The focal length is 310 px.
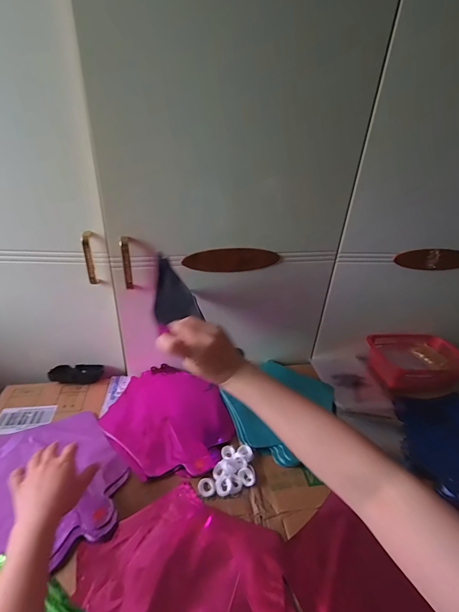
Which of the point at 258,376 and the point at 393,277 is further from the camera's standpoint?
the point at 393,277

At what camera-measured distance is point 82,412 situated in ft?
2.070

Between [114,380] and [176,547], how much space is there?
37.9 centimetres

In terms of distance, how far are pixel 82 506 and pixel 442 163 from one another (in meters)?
1.330

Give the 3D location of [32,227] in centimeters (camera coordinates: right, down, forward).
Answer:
(-63.9, -25.4, 102.3)

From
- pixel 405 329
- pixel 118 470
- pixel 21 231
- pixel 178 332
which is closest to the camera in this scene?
pixel 178 332

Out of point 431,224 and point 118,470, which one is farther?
point 431,224

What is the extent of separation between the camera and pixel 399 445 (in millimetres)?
617

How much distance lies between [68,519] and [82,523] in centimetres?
2.3

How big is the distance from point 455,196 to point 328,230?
63.7cm

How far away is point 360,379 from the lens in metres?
0.802

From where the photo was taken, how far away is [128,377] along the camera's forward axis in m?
0.732

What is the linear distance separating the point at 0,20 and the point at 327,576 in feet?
4.488

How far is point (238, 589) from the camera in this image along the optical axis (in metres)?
0.403

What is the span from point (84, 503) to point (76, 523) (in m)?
0.028

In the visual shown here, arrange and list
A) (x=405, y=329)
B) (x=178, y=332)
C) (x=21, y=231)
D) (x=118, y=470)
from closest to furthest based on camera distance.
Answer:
(x=178, y=332), (x=118, y=470), (x=21, y=231), (x=405, y=329)

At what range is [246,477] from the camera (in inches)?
20.89

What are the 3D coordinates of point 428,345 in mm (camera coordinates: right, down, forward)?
(562, 112, 887)

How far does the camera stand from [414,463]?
586 millimetres

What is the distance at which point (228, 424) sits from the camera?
2.055ft

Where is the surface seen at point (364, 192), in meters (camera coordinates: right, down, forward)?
(0.627, -0.525, 1.457)

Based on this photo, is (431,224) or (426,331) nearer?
(426,331)

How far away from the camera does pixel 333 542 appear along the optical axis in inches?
18.36
